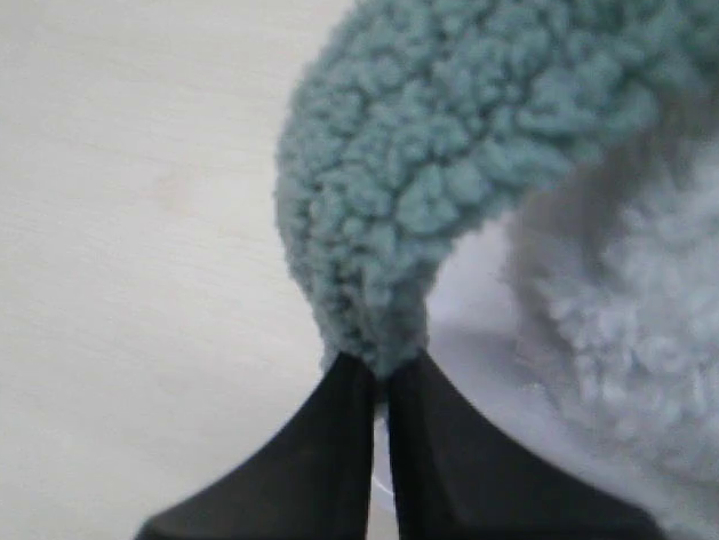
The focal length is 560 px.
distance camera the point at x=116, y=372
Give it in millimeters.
Maybe 205 mm.
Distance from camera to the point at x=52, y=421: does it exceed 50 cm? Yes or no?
No.
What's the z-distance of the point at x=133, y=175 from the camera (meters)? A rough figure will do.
The camera is 0.23 m from the point at x=133, y=175.
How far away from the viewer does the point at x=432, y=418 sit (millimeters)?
The camera is 83 mm from the point at x=432, y=418.
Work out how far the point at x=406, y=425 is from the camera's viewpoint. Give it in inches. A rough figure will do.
Around 3 in.
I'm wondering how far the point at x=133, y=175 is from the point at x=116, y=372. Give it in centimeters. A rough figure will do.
Best guess: 8 cm.
